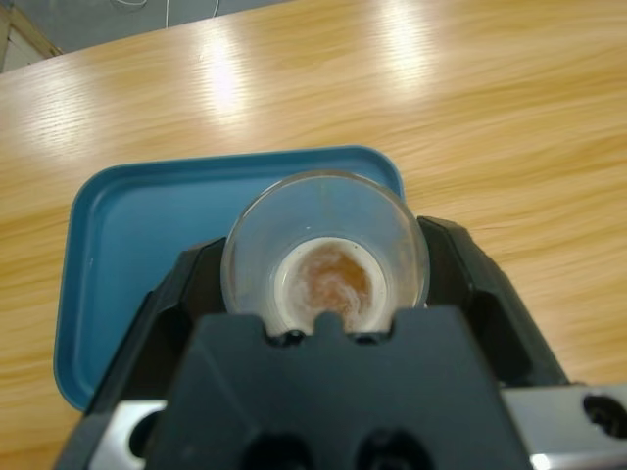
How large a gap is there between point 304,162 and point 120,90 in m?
0.187

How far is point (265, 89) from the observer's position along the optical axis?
24.7cm

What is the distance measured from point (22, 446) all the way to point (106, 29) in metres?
1.791

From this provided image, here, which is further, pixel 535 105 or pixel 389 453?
pixel 535 105

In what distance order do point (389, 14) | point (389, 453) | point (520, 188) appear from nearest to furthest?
point (389, 453), point (520, 188), point (389, 14)

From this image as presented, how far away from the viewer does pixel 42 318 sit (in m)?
0.216

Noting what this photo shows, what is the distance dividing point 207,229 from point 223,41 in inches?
7.03

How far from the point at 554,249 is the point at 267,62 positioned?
10.68 inches

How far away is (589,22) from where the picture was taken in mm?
241

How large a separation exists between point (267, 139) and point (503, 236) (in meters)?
0.193

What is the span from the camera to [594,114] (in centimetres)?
22.1

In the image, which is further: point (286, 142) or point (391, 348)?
point (286, 142)

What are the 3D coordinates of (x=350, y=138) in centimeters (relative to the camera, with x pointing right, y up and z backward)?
(2.4, 9.2, -23.1)

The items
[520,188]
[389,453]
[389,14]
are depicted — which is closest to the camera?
[389,453]

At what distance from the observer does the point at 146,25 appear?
4.205 ft

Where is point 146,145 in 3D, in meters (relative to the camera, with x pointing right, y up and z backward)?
(-0.146, 0.091, -0.244)

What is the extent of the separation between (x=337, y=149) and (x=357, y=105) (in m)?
0.051

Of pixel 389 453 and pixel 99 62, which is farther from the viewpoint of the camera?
pixel 99 62

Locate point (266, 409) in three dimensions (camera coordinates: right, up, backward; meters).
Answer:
(-0.008, -0.024, -0.044)

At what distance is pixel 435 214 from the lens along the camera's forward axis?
0.697 ft

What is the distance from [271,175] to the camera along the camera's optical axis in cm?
22.5

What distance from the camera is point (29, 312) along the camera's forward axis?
21.8cm

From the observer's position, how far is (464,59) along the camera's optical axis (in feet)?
0.786
